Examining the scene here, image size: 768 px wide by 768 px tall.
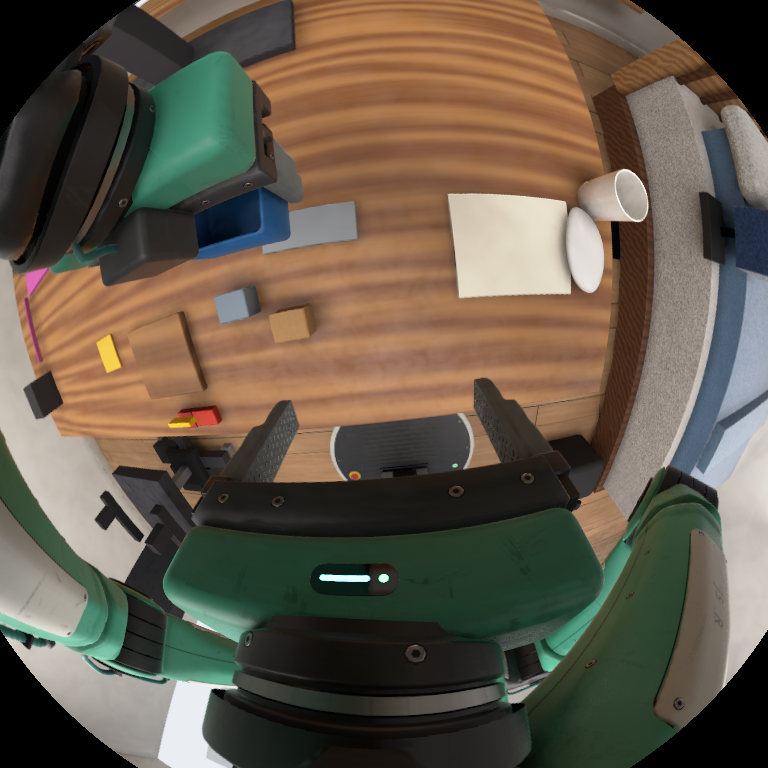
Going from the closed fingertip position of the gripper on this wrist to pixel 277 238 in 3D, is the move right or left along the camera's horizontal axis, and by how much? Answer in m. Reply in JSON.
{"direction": "left", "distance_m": 0.068}

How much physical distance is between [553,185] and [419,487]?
0.431 m

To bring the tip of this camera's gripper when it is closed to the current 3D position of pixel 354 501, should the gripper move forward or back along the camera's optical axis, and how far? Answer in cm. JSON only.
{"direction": "back", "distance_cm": 9.5}

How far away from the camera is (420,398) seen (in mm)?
410

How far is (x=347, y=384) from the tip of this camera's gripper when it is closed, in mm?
244

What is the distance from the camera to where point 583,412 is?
4.184 ft

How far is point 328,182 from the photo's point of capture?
0.281m

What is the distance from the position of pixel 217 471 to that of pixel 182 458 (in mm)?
238

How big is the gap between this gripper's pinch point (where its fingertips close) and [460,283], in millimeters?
239

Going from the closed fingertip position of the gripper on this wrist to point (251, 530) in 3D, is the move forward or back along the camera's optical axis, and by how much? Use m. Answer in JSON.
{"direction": "back", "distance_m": 0.102}

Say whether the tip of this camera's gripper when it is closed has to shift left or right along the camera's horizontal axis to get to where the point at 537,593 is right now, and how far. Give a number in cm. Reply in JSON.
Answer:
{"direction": "right", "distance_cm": 3.1}

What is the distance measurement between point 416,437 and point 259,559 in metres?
0.986

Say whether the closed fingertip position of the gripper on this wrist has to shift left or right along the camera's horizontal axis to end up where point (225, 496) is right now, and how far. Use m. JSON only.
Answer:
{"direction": "left", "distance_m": 0.050}

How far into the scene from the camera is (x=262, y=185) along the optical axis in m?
0.083

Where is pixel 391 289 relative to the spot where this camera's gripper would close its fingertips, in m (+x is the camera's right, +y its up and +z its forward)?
(0.011, 0.135, 0.178)

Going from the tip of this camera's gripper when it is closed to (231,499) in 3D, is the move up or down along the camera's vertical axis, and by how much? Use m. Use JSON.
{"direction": "down", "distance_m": 0.024}

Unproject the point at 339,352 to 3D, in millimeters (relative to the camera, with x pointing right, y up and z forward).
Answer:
(-63, 44, 381)

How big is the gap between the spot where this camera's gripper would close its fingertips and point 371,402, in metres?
0.251

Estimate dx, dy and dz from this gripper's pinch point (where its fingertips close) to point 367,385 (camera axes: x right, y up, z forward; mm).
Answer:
(-23, 10, 238)

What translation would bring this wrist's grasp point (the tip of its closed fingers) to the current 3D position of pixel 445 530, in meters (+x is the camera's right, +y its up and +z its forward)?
(0.016, -0.023, -0.105)
